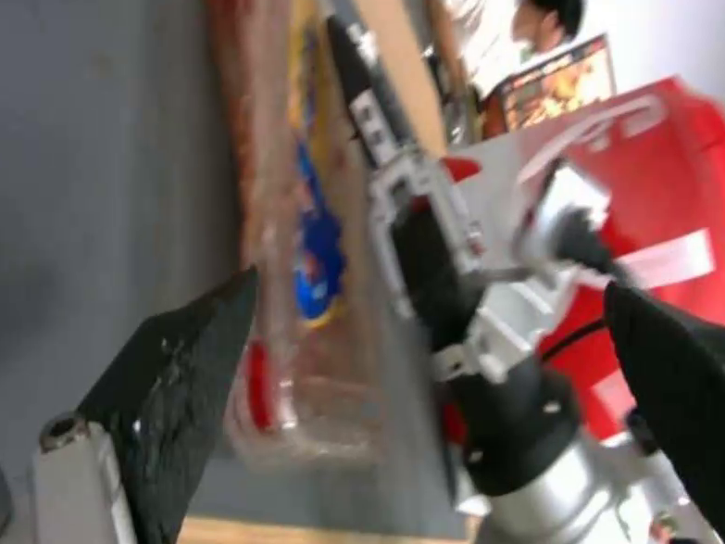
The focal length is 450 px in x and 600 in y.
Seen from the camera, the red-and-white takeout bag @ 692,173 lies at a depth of 30.9 cm.
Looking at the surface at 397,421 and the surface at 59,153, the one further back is the surface at 397,421.
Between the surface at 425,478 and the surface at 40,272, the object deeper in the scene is the surface at 425,478.
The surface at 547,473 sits 19.6 cm from the camera.
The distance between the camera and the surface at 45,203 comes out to 13.6 cm.
